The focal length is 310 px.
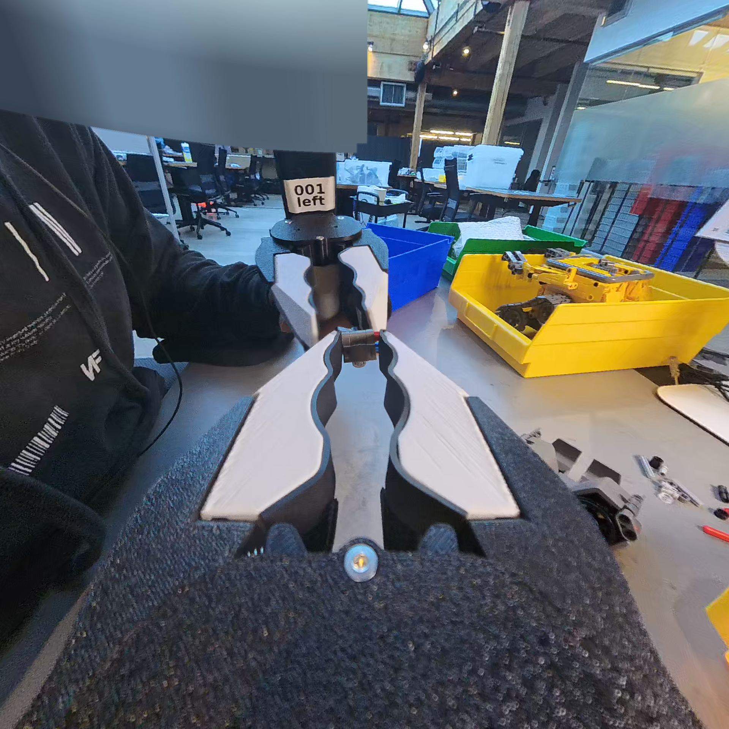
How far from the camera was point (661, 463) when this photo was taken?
0.874 ft

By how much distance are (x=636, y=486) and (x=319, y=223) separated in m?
0.340

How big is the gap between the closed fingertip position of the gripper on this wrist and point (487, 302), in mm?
443

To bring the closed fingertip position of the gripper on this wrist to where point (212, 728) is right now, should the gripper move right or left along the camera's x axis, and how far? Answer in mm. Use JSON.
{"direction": "left", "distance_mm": 18}

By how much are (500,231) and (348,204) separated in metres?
2.428

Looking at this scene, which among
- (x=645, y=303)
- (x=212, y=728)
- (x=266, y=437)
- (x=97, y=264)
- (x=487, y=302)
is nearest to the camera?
(x=212, y=728)

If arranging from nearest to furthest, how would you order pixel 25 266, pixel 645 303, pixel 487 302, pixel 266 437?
pixel 266 437 → pixel 25 266 → pixel 645 303 → pixel 487 302

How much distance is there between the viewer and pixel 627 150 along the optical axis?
410.2 centimetres

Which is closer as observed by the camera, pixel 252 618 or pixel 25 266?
pixel 252 618

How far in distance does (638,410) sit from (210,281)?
0.498 meters

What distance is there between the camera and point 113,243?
0.974 ft

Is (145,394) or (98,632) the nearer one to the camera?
(98,632)

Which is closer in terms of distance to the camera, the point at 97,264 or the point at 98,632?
the point at 98,632

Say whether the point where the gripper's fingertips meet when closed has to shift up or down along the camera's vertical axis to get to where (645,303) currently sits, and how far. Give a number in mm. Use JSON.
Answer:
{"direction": "up", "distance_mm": 52}

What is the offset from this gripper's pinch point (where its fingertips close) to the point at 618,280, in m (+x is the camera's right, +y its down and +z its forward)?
(0.293, -0.082, 0.201)

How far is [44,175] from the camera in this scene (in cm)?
21.0

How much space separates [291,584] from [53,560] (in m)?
0.219

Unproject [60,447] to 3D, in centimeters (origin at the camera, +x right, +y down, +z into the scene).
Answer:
(-18.2, 5.0, 18.3)

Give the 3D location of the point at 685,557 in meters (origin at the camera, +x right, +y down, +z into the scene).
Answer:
(0.216, 0.130, 0.206)

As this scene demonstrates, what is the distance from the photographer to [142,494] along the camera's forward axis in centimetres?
22.4

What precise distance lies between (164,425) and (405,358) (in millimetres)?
270

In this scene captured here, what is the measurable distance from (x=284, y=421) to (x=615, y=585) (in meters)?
0.076

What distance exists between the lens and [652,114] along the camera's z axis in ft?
12.422

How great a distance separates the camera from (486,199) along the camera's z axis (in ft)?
10.985

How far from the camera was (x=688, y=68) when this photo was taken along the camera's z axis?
3650 millimetres

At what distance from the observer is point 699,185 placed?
11.265 ft

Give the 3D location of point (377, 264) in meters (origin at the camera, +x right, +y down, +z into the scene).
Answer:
(0.009, -0.069, 0.212)
